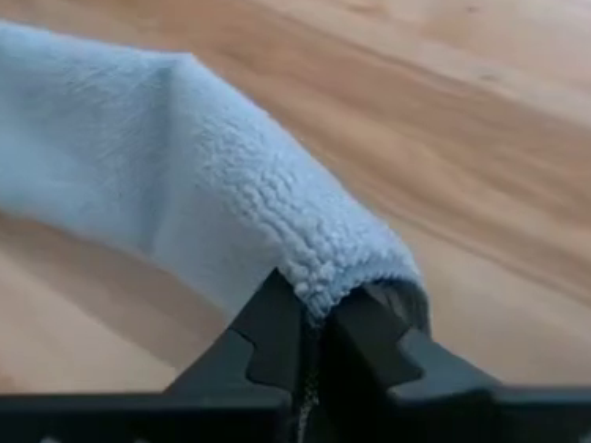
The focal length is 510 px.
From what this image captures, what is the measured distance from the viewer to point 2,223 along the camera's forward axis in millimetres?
246

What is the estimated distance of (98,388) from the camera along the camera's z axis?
222mm

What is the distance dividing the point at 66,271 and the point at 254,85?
0.12 m

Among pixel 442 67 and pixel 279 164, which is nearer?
pixel 279 164

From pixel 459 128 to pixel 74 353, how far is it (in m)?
0.20

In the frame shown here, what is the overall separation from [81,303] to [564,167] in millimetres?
214

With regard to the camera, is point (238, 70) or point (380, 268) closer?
point (380, 268)

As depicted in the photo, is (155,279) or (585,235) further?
(155,279)

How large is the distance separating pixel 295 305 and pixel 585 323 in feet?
0.50

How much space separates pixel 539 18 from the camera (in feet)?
0.71

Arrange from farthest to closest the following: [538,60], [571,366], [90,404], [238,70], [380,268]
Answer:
[238,70] → [538,60] → [571,366] → [380,268] → [90,404]

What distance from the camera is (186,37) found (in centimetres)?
24.5

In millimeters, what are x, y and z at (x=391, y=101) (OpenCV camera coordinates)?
(41, -52, 221)

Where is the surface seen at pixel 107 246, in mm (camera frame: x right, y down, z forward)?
(-88, 12, 234)

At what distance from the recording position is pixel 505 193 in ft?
0.68

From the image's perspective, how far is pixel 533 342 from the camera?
196 millimetres

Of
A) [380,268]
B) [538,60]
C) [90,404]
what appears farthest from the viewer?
[538,60]

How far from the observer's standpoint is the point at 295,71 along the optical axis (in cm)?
23.2

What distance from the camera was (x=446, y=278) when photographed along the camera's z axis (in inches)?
8.10

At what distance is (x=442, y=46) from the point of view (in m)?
0.22

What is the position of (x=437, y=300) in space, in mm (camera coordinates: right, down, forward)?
(55, 30, 205)

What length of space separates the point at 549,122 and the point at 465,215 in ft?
0.16

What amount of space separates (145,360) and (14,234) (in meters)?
0.09
